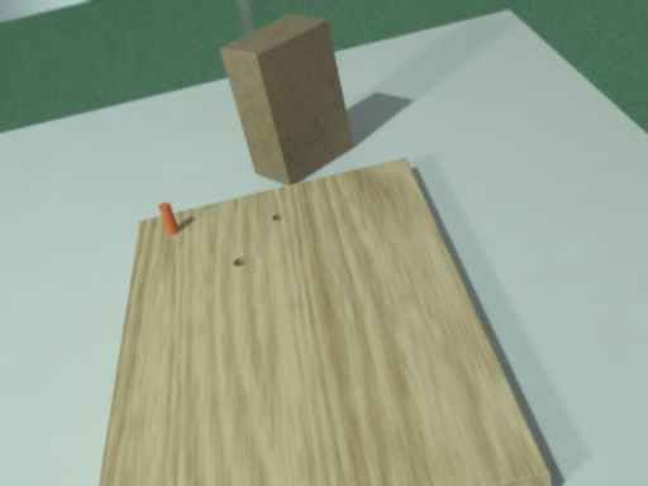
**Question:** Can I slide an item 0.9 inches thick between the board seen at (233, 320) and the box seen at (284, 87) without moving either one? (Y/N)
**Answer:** N

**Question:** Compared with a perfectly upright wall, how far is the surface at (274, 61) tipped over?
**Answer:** 0 deg

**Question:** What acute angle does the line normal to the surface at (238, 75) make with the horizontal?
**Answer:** 0 deg

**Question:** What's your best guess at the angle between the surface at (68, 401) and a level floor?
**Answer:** 0 deg

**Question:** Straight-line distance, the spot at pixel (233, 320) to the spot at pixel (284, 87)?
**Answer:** 4.5 inches

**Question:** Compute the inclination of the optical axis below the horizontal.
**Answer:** 32 deg

